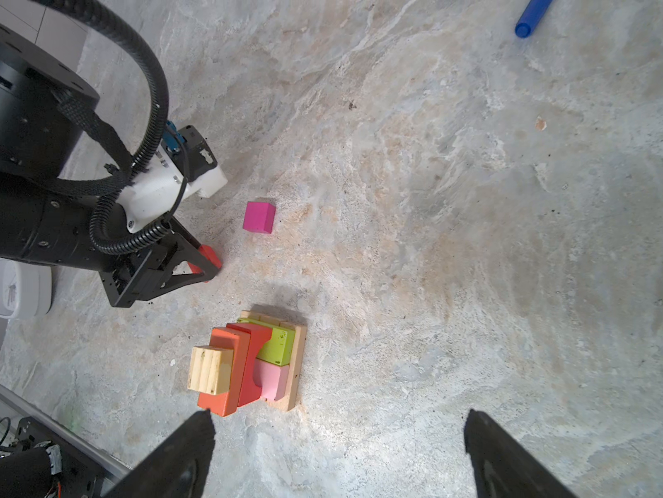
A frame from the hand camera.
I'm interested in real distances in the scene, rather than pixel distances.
Now find how far the point at (x=623, y=241) is from the point at (x=308, y=135).

Around 294 millimeters, point to point.

what depth is the point at (x=123, y=432) at

Estimated at 349 millimeters.

How far away from the viewer does the point at (x=308, y=135) sit?

About 327 millimeters.

Please tell me the depth of the point at (x=517, y=198) as seen from the camera.

The depth is 231 millimeters.

does the point at (x=623, y=241) exceed 140 millimeters in distance from the camera
Answer yes or no.

Yes.

From where this photo was taken, how far away is the point at (x=262, y=183)?

339 millimeters or so.

Would you say the point at (x=231, y=102) or the point at (x=526, y=49) is farther from the camera?

It would be the point at (x=231, y=102).

